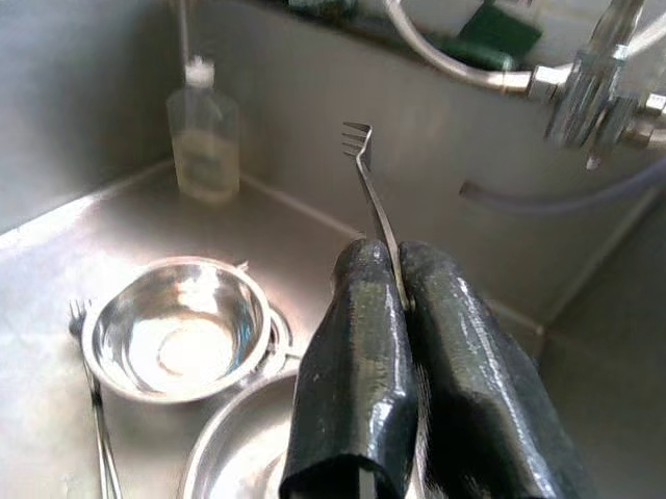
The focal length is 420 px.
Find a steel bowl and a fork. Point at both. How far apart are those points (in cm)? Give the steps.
Steel bowl: at (183, 333), depth ≈ 36.7 cm
Fork: at (77, 307), depth ≈ 38.5 cm
Gap across the image ≈ 10.8 cm
Depth gap = 38.5 - 36.7 = 1.8 cm
Straight-line distance = sqrt(gap across the image^2 + depth gap^2) = sqrt(10.8^2 + 1.8^2) = 10.9 cm
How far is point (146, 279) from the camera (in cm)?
36.8
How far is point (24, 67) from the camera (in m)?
0.367
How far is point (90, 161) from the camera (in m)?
0.462
